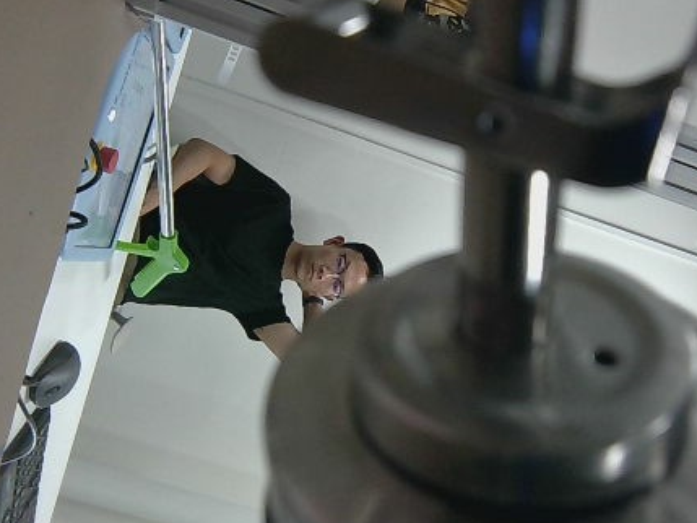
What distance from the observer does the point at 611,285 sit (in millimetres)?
135

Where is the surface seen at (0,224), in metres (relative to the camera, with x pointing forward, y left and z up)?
(0.489, 0.217, 0.023)

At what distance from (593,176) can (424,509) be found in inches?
2.16

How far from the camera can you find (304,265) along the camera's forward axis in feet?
7.662

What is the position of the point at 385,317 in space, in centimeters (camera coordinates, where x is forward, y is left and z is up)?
(13.2, -0.7, -1.0)

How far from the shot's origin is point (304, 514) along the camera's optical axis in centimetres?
11.4

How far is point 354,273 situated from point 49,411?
1326mm

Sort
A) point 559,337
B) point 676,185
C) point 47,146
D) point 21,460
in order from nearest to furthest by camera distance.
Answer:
point 559,337
point 47,146
point 676,185
point 21,460

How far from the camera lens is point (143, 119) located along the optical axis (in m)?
1.024

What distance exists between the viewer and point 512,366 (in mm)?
119

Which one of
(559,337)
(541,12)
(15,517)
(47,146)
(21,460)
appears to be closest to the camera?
(541,12)

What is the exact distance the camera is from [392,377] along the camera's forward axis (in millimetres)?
120

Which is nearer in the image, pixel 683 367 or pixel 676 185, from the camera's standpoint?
pixel 683 367

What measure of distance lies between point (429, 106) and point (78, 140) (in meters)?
0.514

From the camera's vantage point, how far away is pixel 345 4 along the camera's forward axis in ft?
0.394

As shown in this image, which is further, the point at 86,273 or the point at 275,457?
the point at 86,273

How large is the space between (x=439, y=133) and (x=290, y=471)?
5.7 cm

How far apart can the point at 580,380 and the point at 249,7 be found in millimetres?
496

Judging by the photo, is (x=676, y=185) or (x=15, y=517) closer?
(x=676, y=185)

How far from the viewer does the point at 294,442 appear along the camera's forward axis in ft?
0.402

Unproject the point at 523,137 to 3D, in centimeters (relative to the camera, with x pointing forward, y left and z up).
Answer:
(10.6, -2.5, 1.8)

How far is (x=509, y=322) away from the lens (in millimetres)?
121
